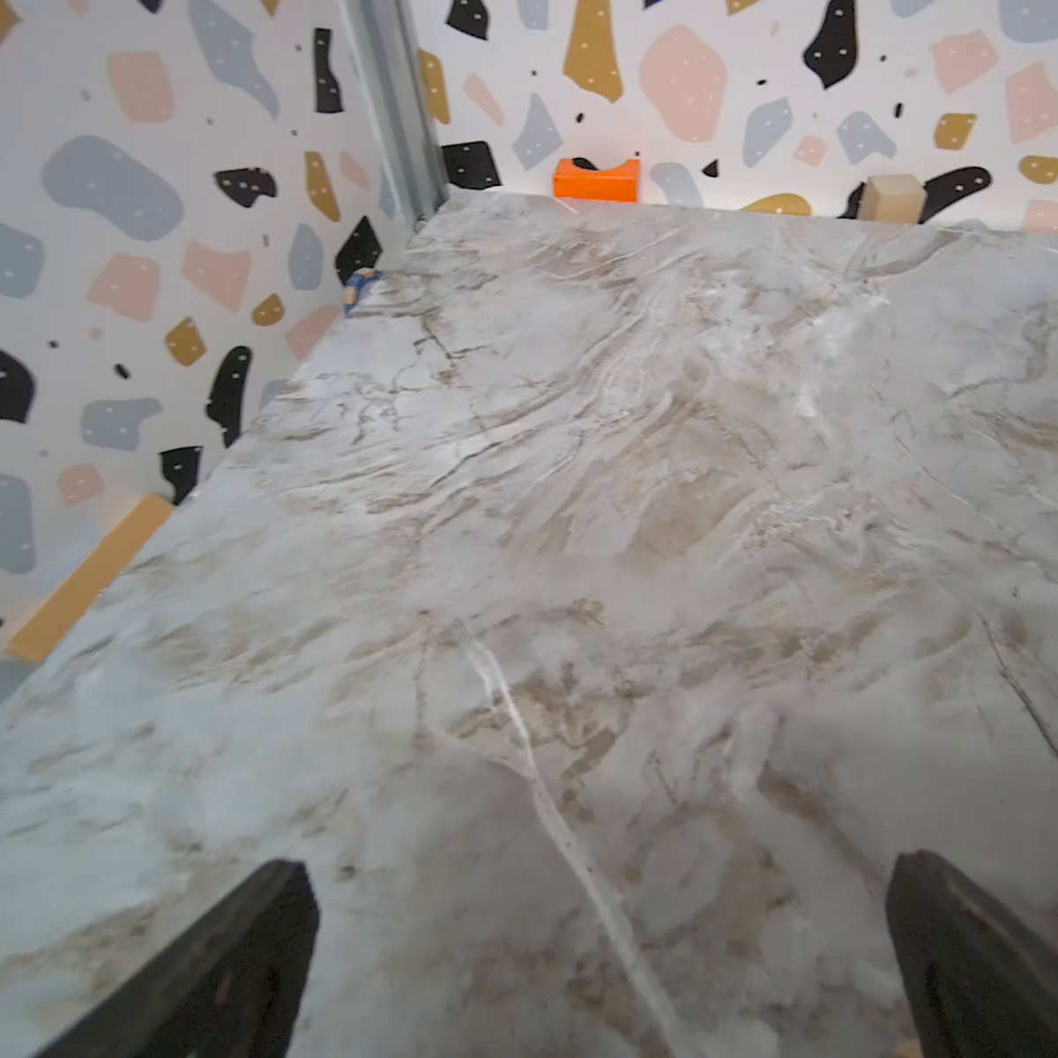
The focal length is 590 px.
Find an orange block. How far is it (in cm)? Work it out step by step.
Pixel: (610, 185)
Edges: (554, 180), (637, 180)
Size in pixels = 637 - 554 = 83 px
Actual size ≈ 5.9 cm
Depth = focal length × actual size / size in pixels = 590 × 5.9 / 83 = 41.9 cm
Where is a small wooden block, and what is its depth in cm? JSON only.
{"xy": [63, 600], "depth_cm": 25.7}
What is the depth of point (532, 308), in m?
0.34
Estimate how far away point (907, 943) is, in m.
0.09
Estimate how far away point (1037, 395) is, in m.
0.28
